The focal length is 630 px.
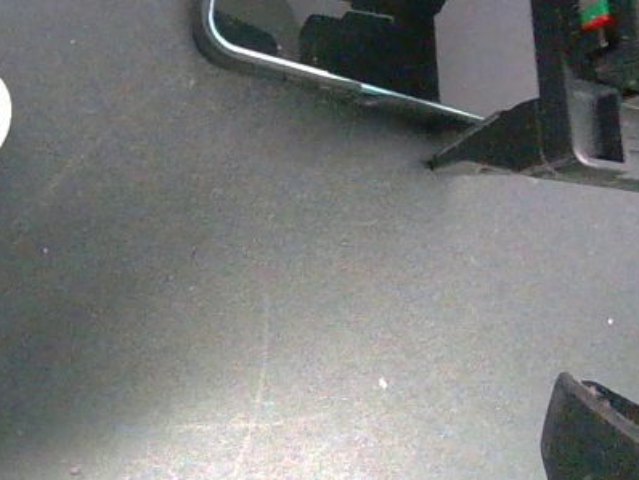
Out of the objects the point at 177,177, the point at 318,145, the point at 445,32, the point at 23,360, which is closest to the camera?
the point at 23,360

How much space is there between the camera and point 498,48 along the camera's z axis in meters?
0.264

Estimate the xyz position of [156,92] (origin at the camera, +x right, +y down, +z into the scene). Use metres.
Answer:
(-0.053, -0.048, 0.197)

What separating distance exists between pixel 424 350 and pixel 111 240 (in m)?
0.113

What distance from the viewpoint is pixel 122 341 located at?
0.181 metres

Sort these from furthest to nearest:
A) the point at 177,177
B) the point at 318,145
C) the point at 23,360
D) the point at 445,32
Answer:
the point at 445,32 → the point at 318,145 → the point at 177,177 → the point at 23,360

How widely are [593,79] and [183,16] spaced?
12.7cm

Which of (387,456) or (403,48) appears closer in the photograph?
(387,456)

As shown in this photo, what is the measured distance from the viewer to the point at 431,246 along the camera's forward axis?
233 millimetres

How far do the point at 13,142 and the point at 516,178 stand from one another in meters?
0.185

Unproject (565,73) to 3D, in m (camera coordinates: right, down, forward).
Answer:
(0.060, -0.041, 0.159)

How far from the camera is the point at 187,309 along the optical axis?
191 mm

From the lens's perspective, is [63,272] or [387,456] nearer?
[63,272]

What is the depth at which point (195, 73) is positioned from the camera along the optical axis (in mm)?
204

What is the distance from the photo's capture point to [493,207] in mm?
249

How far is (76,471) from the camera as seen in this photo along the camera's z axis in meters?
0.171

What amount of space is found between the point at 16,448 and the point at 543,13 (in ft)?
0.591

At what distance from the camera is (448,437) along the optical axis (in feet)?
0.734

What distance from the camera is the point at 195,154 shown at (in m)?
0.200

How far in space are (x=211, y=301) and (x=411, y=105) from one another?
10.4 cm

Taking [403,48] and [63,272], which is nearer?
[63,272]

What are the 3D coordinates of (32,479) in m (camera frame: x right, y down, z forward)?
(-0.077, 0.064, 0.166)

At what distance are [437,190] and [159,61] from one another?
4.36 inches
